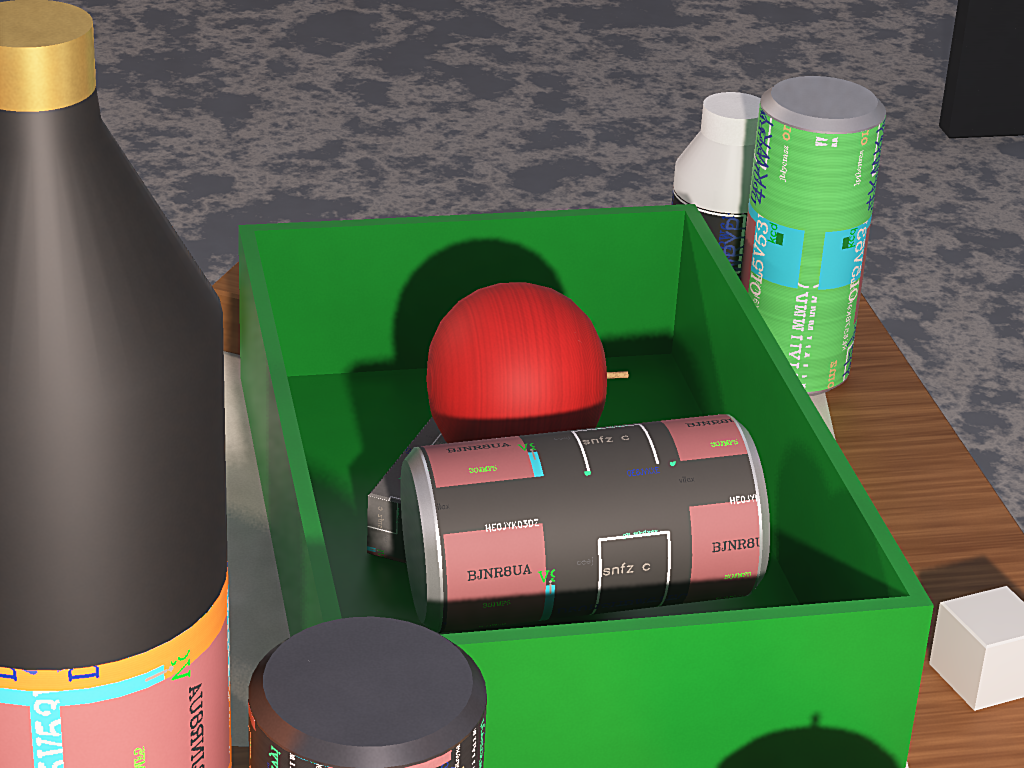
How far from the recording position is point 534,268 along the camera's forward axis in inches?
39.59

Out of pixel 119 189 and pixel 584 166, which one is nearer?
pixel 119 189

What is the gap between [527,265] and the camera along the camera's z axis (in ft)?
3.294

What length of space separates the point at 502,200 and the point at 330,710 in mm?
2381

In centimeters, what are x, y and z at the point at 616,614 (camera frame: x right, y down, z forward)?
(3.9, 8.7, 86.9)

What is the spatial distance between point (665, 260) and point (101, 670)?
482mm

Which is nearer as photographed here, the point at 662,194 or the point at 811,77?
the point at 811,77

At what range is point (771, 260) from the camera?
988 mm

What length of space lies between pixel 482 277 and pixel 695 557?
241 millimetres

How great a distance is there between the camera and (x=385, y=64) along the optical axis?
10.994 ft

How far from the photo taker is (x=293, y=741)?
24.25 inches

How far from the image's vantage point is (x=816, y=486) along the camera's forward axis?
0.852 metres

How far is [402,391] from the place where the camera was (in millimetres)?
1002

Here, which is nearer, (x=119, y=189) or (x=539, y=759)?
(x=119, y=189)

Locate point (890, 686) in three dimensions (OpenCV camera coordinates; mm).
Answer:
(127, 102, 775)

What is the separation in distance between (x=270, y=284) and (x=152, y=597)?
0.413 meters

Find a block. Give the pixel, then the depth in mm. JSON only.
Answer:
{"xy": [981, 647], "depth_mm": 821}

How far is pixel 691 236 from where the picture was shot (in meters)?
0.998
